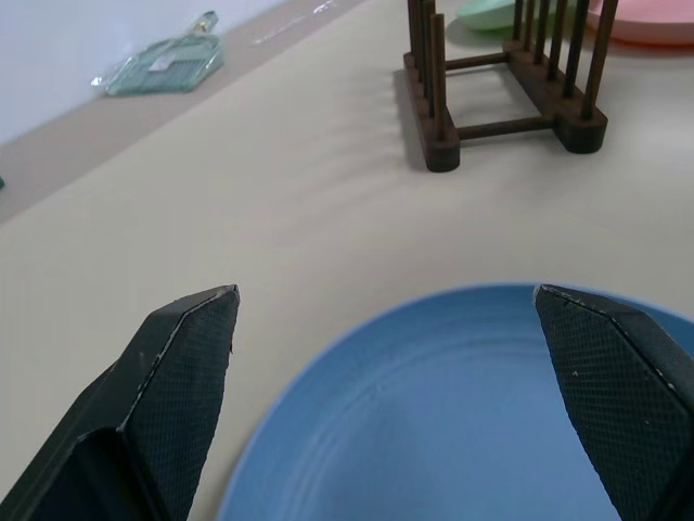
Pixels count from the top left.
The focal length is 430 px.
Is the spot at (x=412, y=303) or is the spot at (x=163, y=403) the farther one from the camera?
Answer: The spot at (x=412, y=303)
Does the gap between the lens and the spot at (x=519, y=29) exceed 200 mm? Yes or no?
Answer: Yes
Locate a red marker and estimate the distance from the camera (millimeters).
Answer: This photo doesn't show any red marker.
